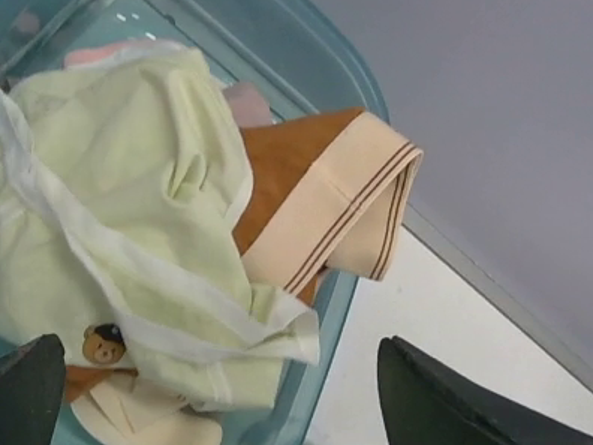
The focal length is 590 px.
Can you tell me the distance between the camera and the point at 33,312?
0.836 ft

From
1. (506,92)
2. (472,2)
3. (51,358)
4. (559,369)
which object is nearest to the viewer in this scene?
(51,358)

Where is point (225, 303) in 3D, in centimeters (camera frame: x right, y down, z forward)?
(-3.1, 3.5, 25.3)

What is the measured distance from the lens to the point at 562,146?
16.96 inches

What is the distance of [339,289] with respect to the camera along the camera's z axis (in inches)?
14.03

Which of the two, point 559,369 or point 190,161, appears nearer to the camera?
point 190,161

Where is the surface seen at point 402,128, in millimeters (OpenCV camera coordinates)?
(81, -72, 477)

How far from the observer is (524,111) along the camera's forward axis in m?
0.425

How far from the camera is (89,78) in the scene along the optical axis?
276mm

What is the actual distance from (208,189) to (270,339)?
0.243 ft

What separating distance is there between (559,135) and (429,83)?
0.313 ft

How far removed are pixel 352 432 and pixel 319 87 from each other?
0.249m

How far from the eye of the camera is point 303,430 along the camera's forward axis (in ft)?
1.028

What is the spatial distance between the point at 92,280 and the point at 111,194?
3.9cm

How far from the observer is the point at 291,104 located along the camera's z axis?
45.6cm

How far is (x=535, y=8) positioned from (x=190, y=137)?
241 mm

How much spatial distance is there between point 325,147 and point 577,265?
322mm

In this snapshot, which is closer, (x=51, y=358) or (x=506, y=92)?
(x=51, y=358)

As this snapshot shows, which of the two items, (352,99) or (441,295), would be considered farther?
(441,295)

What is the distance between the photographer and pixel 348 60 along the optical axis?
0.427m

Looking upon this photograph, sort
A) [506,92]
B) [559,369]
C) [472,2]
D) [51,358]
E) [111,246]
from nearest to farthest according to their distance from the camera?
1. [51,358]
2. [111,246]
3. [472,2]
4. [506,92]
5. [559,369]

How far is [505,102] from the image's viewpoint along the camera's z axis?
1.393 feet

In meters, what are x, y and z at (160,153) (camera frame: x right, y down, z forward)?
(-0.058, -0.029, 0.251)
